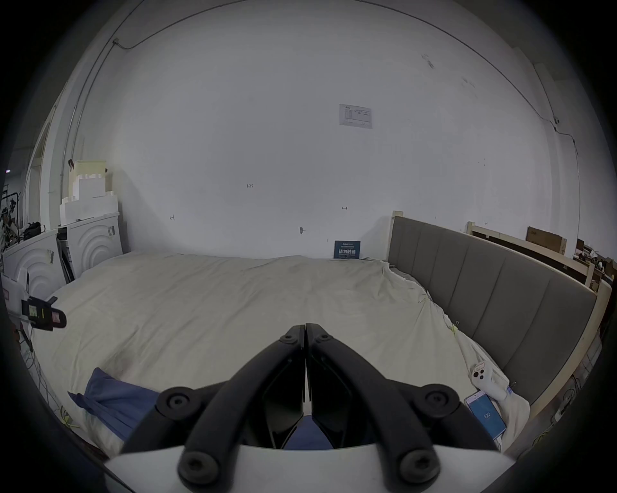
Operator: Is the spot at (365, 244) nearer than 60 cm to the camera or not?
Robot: No
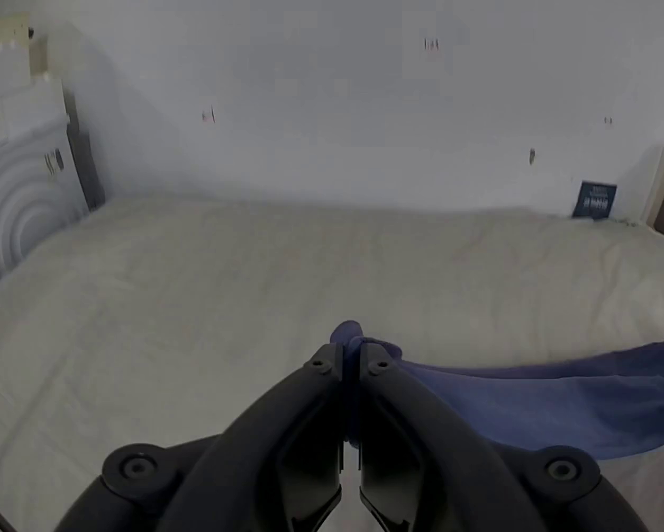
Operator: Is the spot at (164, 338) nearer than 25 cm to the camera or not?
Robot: No
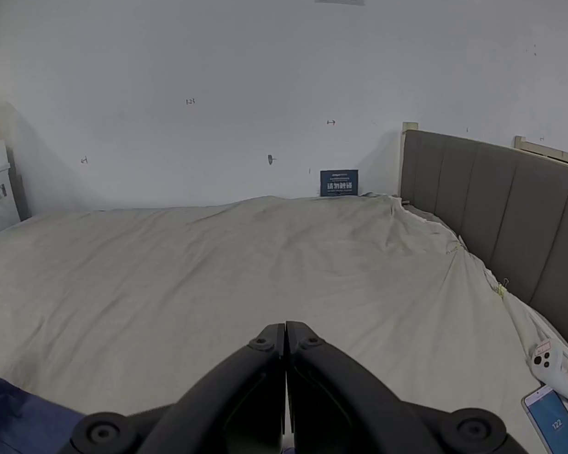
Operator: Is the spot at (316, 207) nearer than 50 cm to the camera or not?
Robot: No
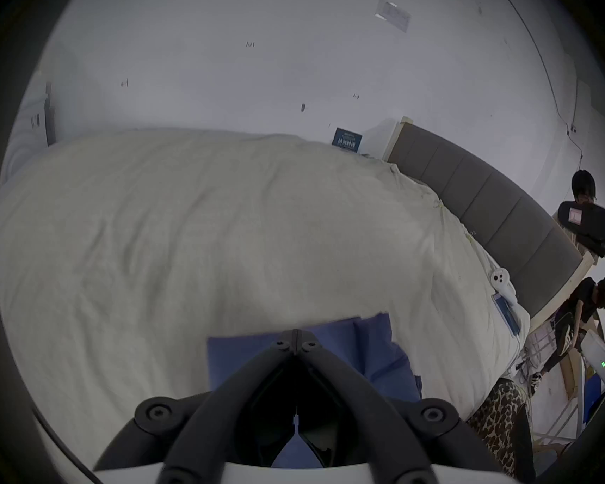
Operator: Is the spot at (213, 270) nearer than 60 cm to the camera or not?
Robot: Yes
